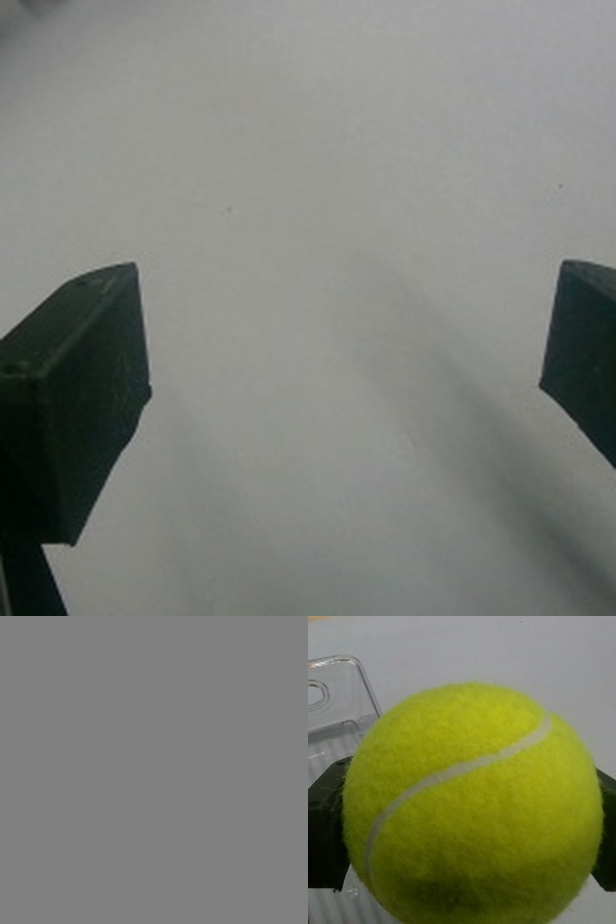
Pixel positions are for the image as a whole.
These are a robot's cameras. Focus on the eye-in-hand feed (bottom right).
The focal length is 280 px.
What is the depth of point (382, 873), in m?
0.063
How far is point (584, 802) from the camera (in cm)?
6.3
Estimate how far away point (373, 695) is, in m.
0.247
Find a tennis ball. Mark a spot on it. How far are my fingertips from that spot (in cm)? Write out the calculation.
Where the fingertips would meet: pixel (453, 775), depth ≈ 11.2 cm
Tennis ball: pixel (474, 805), depth ≈ 5.5 cm
Ahead = object depth − fingertip depth = 5.5 − 11.2 = -5.7 cm
Right of the fingertips ≈ -0.1 cm
Down from the fingertips ≈ 0.5 cm
Total distance = √(ahead² + right² + down²) = √((-5.7)² + (-0.1)² + 0.5²) = 5.7 cm
